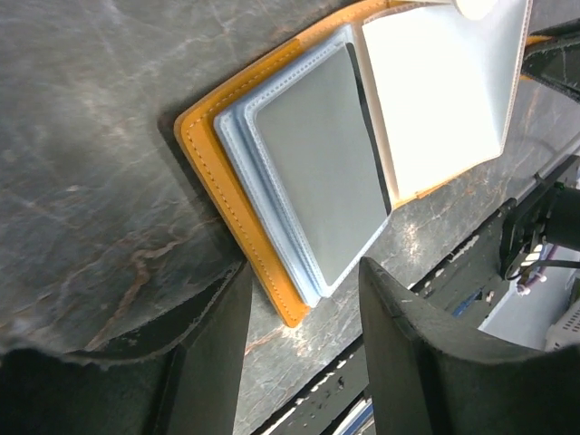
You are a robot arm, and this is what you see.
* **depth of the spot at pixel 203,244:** 0.138 m
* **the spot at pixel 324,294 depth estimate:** 0.167 m
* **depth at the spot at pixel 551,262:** 0.439 m
